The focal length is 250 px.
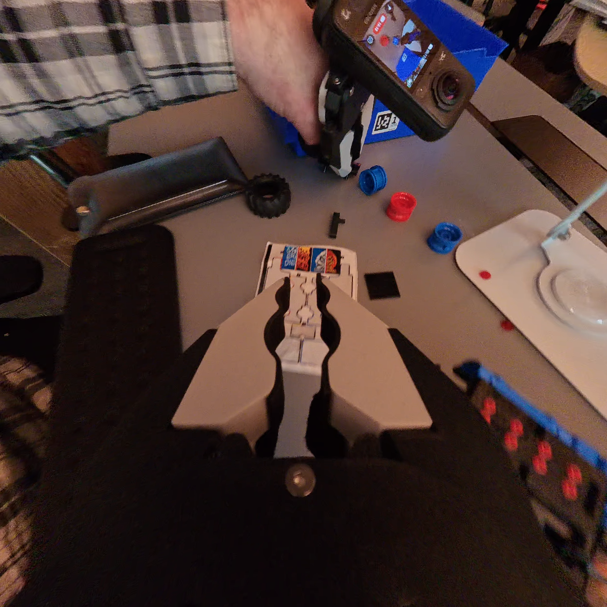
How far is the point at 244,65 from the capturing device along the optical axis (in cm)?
19.3

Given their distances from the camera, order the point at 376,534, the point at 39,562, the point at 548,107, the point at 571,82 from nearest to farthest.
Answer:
the point at 376,534 < the point at 39,562 < the point at 548,107 < the point at 571,82

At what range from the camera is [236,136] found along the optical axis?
0.391m

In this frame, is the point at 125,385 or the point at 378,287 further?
the point at 378,287

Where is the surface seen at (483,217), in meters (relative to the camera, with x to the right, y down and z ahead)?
(0.231, -0.110, 0.326)

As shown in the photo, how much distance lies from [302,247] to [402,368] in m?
0.234

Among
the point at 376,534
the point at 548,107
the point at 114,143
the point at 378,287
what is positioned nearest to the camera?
the point at 376,534

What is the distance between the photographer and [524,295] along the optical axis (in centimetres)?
27.2

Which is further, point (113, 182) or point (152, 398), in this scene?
point (113, 182)

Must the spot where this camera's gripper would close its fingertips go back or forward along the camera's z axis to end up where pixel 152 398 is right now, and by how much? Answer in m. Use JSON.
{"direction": "back", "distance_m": 0.084}

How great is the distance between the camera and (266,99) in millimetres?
219

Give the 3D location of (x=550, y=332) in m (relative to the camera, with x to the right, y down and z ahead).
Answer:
(0.246, 0.028, 0.253)

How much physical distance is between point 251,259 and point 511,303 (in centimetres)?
28.4

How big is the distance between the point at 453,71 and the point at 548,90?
224.4 cm

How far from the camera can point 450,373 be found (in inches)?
9.33

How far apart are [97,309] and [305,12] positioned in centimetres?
29.2

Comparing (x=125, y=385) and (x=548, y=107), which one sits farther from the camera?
(x=548, y=107)

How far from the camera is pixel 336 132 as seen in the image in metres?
0.226

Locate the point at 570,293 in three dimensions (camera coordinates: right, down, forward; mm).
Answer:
(276, -10, 264)

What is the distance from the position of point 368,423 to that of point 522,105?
2.153 ft

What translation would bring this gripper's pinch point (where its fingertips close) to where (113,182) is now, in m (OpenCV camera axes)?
(-0.240, -0.137, 0.168)

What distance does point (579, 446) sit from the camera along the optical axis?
0.137m

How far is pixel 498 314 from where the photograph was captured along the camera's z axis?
0.871 feet

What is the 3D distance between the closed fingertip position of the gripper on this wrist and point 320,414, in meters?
0.130

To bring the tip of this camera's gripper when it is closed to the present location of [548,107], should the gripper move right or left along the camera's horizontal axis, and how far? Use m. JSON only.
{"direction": "right", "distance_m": 0.428}

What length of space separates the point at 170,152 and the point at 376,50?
0.323 metres

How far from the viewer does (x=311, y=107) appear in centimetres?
22.4
